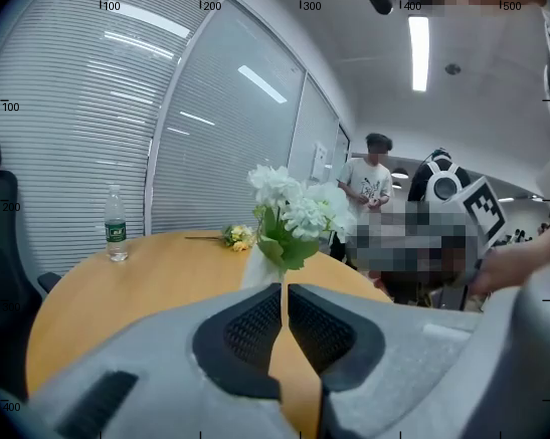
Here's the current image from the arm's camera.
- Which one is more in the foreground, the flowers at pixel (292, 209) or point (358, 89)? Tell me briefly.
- The flowers at pixel (292, 209) is closer.
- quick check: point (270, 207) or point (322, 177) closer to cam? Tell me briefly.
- Point (270, 207) is closer.
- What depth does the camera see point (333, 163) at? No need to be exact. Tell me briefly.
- 2.3 meters from the camera.
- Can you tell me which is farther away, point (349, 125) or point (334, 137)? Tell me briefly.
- Point (349, 125) is farther.
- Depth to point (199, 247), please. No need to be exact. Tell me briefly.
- I'd say 0.6 meters.
